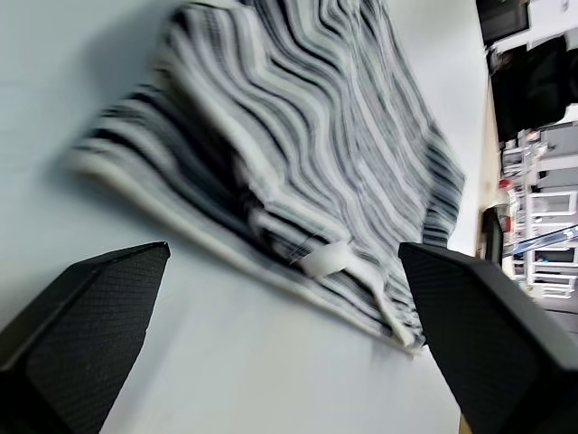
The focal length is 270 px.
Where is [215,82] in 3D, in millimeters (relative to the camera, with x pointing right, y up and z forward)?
(-26, 55, 100)

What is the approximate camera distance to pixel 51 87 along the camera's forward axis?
0.08 meters

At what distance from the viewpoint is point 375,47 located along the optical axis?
21.5cm

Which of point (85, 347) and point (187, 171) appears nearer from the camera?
point (85, 347)

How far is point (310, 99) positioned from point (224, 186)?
67 millimetres

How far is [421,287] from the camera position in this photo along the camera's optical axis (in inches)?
3.35

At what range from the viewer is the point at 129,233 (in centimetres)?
9.7

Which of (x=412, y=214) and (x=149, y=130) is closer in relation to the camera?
(x=149, y=130)

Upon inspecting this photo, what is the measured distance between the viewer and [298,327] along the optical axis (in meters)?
0.15

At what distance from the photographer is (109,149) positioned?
0.09 meters

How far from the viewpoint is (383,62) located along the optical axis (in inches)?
8.93

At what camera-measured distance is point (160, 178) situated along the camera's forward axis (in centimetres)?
9.7

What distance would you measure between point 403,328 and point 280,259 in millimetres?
160

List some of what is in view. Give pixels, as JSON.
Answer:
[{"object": "striped T-shirt", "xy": [298, 155]}]

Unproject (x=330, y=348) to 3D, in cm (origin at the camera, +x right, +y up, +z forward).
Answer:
(2.7, -7.3, 17.4)

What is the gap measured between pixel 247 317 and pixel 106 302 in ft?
0.23

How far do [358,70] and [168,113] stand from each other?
0.517 ft

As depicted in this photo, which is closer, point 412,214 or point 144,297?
point 144,297
